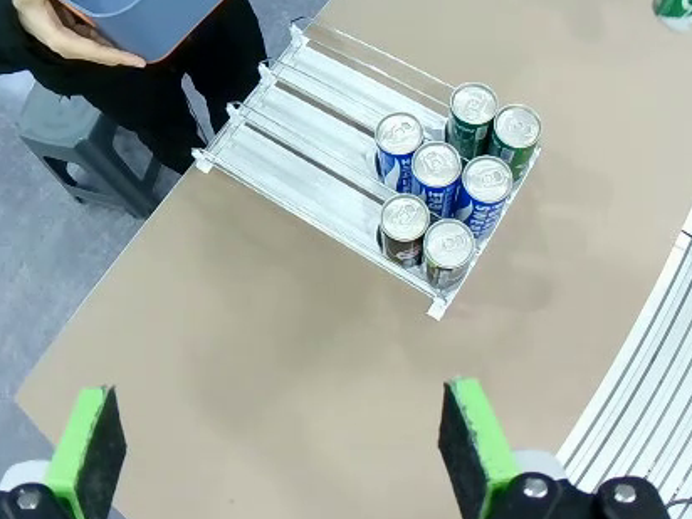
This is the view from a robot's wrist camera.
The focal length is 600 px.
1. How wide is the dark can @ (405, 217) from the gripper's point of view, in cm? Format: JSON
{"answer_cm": 4.7}
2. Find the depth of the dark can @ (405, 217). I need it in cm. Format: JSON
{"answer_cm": 61.2}
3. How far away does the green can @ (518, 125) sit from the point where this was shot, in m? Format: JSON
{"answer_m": 0.601}
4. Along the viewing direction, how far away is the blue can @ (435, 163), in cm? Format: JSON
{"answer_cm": 60.7}
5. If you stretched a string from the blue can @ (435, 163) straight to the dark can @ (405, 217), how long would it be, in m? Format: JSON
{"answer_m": 0.064}
